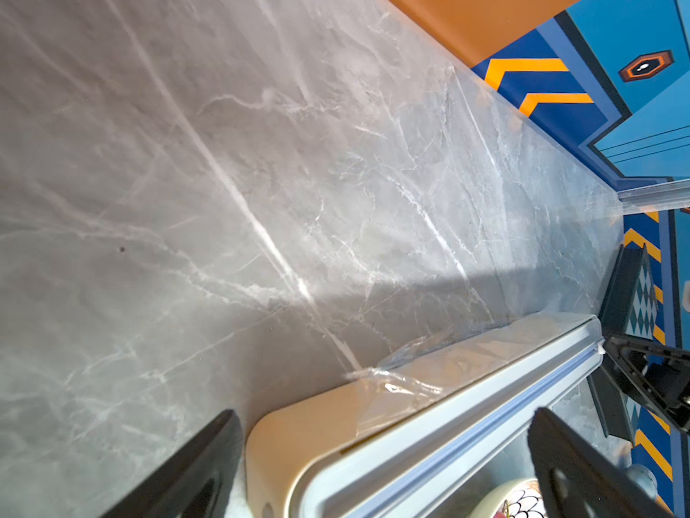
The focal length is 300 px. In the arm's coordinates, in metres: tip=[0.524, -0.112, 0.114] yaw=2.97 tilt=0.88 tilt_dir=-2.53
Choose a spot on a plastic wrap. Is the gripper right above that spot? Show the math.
Plastic wrap: at (383, 383)
Where the gripper would land: (276, 366)
Error right in the picture: about 0.063 m
Error up in the picture: about -0.017 m
Picture right, in the arm's axes = (cos(yaw), sin(yaw)) = (cos(2.97), sin(2.97)) = (-0.985, 0.171)
Picture up, in the arm's axes = (-sin(yaw), cos(yaw)) = (-0.171, -0.985)
Move = error right * picture right + error up * picture up = 0.063 * (-0.985, 0.171) + (-0.017) * (-0.171, -0.985) = (-0.059, 0.028) m
New position = tip + move = (0.524, -0.112) + (-0.059, 0.028) = (0.465, -0.084) m
Length of the move = sqrt((-0.059)^2 + 0.028^2) = 0.065 m
Lined up (within 0.02 m)? 0.065 >= 0.02, so no
